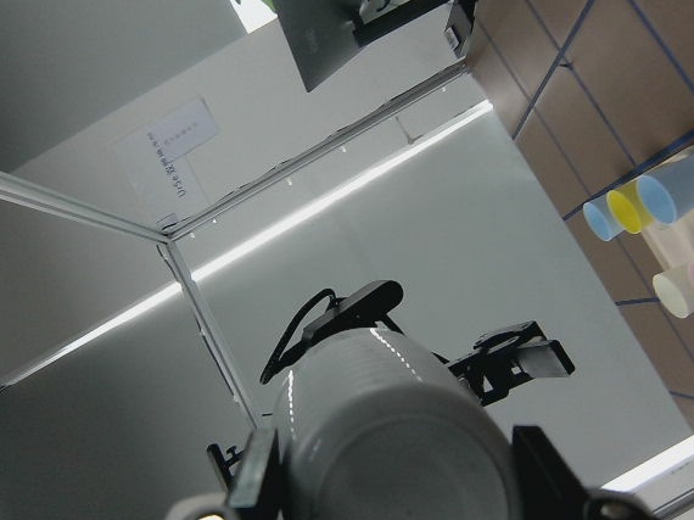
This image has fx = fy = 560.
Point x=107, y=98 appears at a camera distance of 2.75 metres.
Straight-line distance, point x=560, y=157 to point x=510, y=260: 1.23 metres.
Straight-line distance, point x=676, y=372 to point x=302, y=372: 1.33 metres.
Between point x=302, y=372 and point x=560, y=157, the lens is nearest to point x=302, y=372.
